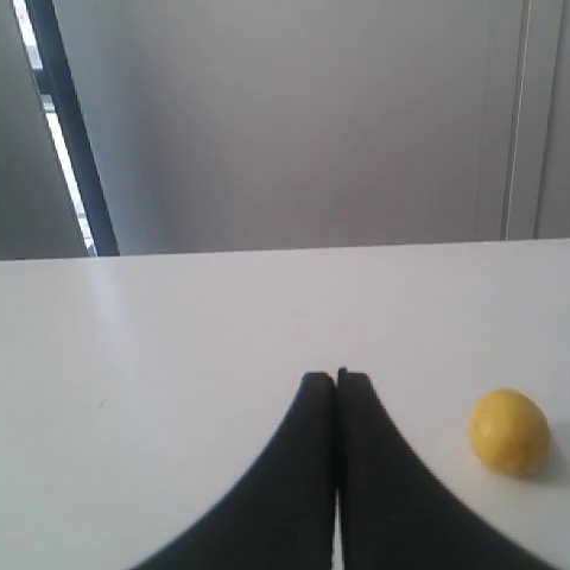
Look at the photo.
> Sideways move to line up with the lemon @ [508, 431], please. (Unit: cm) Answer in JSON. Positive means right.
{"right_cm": 12.3}
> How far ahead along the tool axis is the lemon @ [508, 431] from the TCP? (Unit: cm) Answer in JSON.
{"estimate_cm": 23.4}
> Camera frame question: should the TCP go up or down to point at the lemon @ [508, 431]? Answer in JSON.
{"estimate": "down"}
